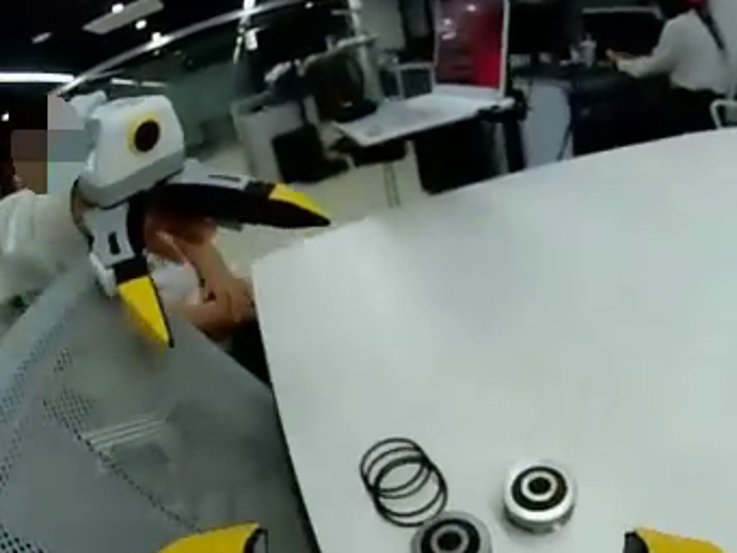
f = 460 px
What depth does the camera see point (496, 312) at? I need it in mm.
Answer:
397 millimetres
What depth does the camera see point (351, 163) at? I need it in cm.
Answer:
394.3 centimetres
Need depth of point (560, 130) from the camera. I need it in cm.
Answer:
199.8 centimetres
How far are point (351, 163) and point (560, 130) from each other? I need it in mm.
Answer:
2239 millimetres
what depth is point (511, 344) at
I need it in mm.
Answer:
353 millimetres
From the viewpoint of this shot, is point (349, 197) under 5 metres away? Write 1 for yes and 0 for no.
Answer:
1
